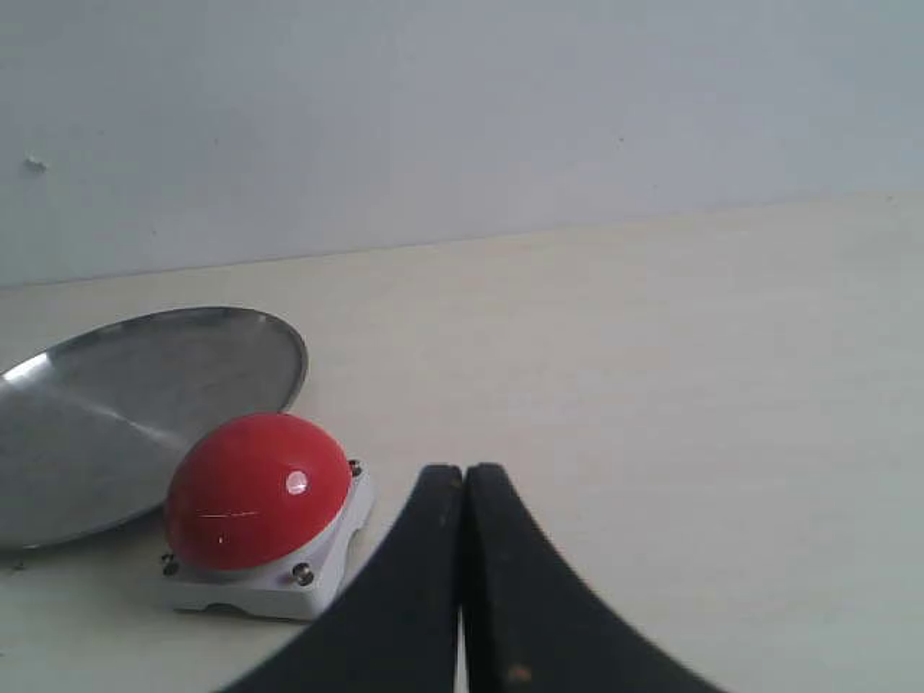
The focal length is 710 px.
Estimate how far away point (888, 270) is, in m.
0.512
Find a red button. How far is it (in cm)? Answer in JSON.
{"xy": [262, 484], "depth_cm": 31.9}
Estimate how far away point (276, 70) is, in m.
0.591
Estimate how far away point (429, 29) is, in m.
0.567
